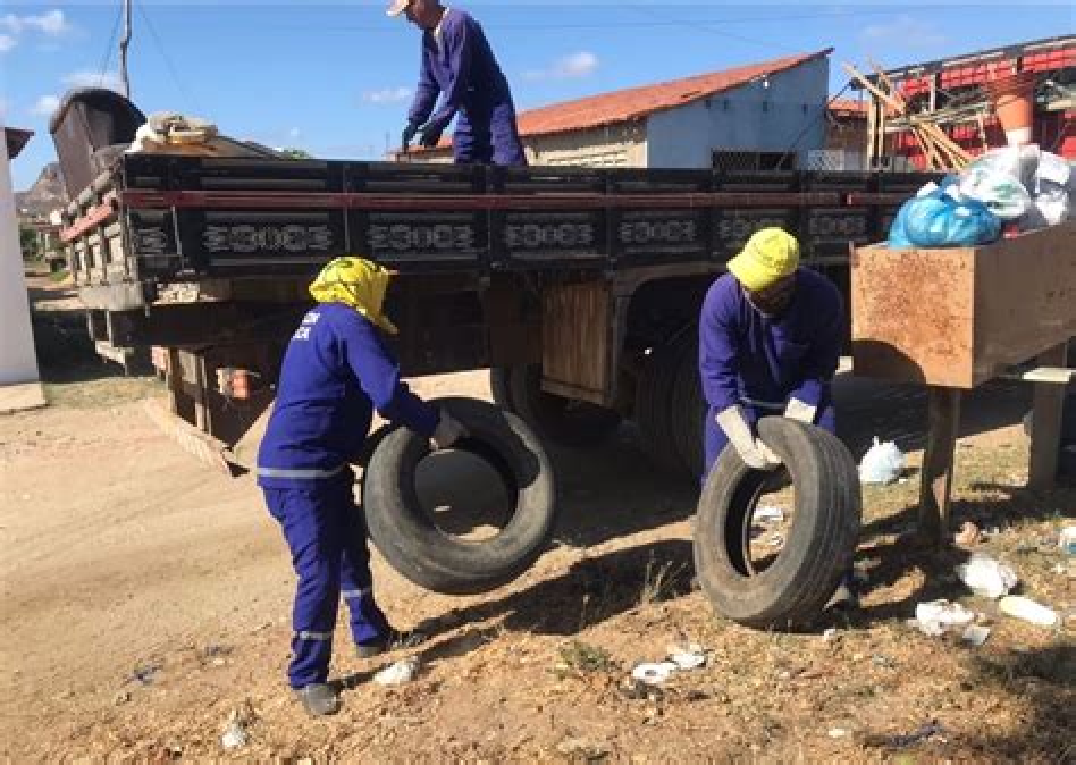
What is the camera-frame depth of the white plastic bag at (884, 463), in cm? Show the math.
Edges: (876, 436), (876, 485)
Real span across the line of sight ≈ 30.0 cm
Apparent span = 485 − 436 = 49 px
Focal length ≈ 940 px
Depth = focal length × real span / apparent span = 940 × 30.0 / 49 = 575.5 cm
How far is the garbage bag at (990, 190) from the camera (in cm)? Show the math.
Edges: (964, 171), (1028, 209)
Real span across the line of sight ≈ 35.7 cm
Apparent span = √((1028 − 964)² + (209 − 171)²) = 74 px
Depth = focal length × real span / apparent span = 940 × 35.7 / 74 = 453.5 cm
